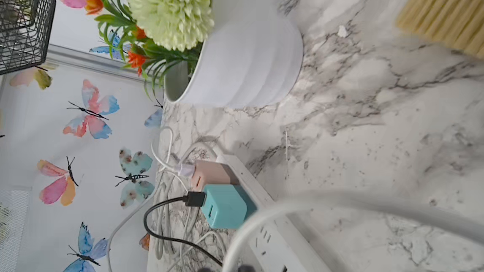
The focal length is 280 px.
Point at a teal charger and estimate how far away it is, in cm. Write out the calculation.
Pixel: (228, 207)
Endpoints: (202, 206), (255, 206)
Size in pixels = 255 − 202 = 53 px
Actual size ≈ 5.3 cm
Distance = focal length × actual size ÷ size in pixels = 280 × 5.3 ÷ 53 = 28.0 cm
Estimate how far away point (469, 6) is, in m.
0.163
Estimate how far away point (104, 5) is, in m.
0.256
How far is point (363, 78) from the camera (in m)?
0.227
